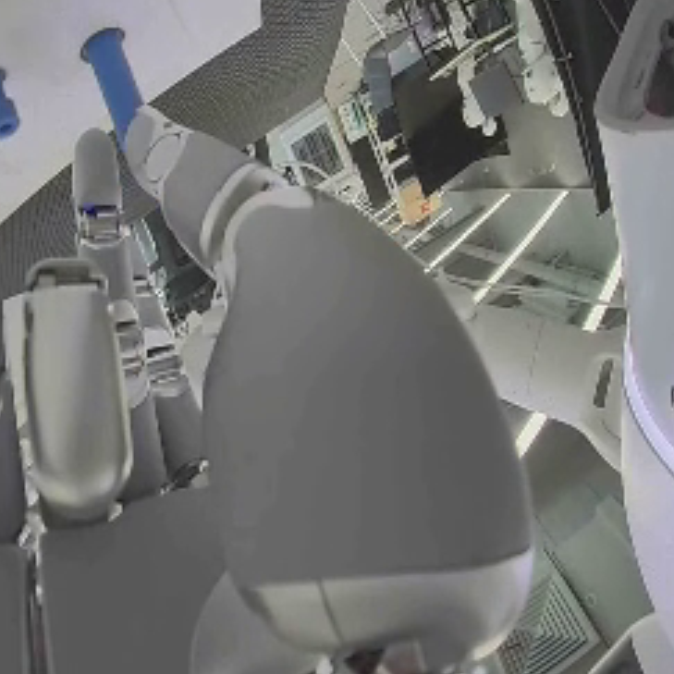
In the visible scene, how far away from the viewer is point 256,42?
0.24 m

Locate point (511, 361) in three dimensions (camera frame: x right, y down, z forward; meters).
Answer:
(0.208, 0.028, 0.433)

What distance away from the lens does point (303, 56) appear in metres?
0.34

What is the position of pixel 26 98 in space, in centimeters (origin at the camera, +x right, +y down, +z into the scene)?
(-13.4, -8.3, 10.9)

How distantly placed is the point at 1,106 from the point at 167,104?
166 millimetres

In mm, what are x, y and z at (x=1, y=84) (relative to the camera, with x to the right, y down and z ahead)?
(-120, -73, 84)

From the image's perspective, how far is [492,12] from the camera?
204.2 cm

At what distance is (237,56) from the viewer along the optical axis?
0.787ft

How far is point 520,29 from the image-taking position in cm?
212.3

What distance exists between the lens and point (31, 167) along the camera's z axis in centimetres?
16.6

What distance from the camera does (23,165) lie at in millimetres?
155

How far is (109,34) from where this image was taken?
112 mm

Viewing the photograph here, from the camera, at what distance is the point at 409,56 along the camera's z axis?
6.640ft
